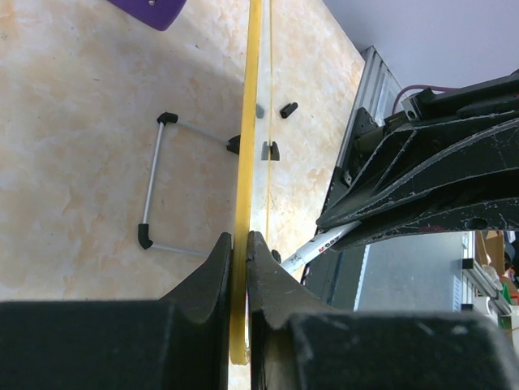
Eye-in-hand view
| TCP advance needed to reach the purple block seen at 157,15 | 33.9 centimeters |
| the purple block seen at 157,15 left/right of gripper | Left |
